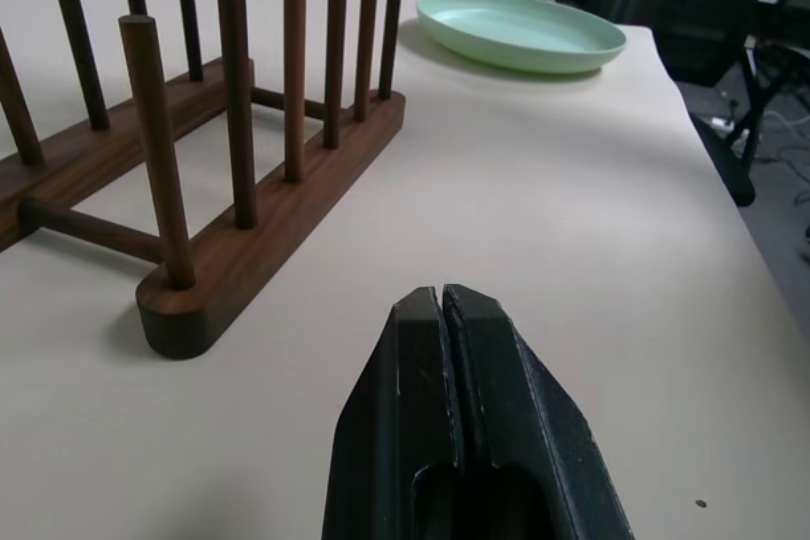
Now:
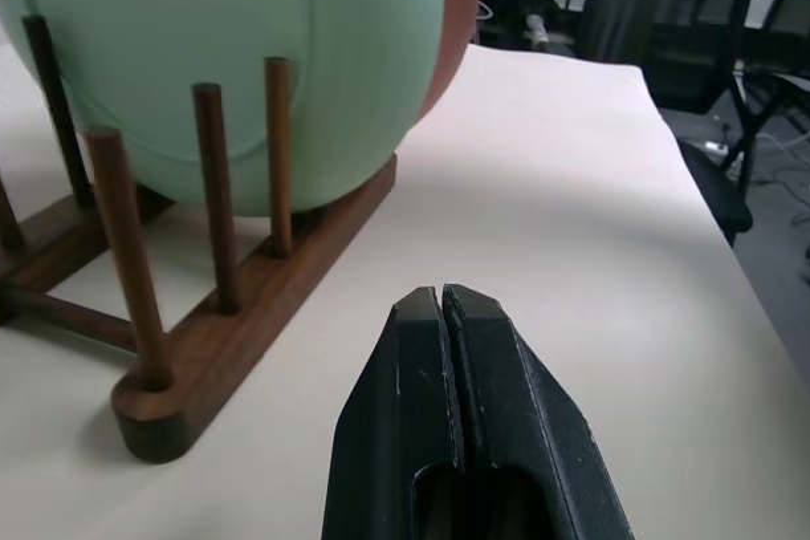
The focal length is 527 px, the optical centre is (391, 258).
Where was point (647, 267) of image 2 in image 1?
[650, 211]
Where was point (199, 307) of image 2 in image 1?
[218, 219]
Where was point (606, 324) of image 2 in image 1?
[608, 258]
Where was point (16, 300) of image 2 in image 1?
[39, 212]
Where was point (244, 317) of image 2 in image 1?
[260, 232]
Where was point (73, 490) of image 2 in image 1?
[100, 379]
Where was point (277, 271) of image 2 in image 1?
[291, 193]
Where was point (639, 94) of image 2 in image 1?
[649, 55]
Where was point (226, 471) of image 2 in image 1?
[243, 369]
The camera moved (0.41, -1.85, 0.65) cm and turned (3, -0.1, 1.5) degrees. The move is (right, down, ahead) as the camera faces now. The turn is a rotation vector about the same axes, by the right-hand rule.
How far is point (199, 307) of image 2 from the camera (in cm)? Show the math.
Same point in image 1: (218, 219)
Lens distortion: small
Corrected for the turn = (218, 219) rotated by (-3, 0.1, -1.5) degrees = (219, 251)
Shift in y = 251 - 307 = -56 px
Pixels from centre = 251 - 258 = -7 px
Depth = (focal length * move down - pixels from centre * move ahead) / shift = (527 * (-1.85) - (-7) * 0.65) / (-56) = (-974.95 - (-4.55)) / (-56) = -970.4 / (-56) = 17.3 cm
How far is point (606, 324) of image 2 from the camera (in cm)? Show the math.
Same point in image 1: (608, 258)
Lens distortion: small
Corrected for the turn = (608, 258) rotated by (-3, 0.1, -1.5) degrees = (610, 280)
Shift in y = 280 - 324 = -44 px
Pixels from centre = 280 - 258 = 22 px
Depth = (focal length * move down - pixels from centre * move ahead) / shift = (527 * (-1.85) - 22 * 0.65) / (-44) = (-974.95 - 14.3) / (-44) = -989.25 / (-44) = 22.5 cm
